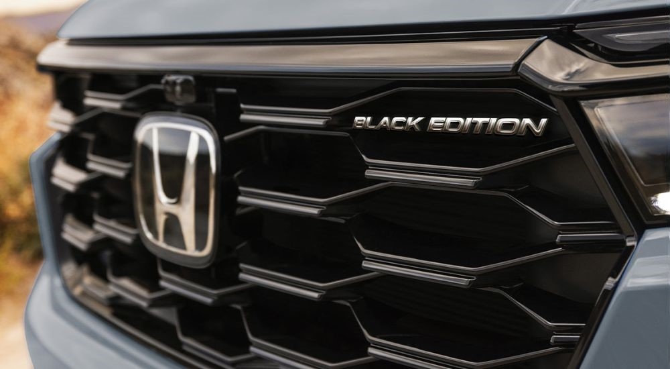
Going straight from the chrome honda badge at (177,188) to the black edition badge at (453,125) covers 30.8 cm.
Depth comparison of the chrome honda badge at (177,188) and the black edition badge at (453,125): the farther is the chrome honda badge.
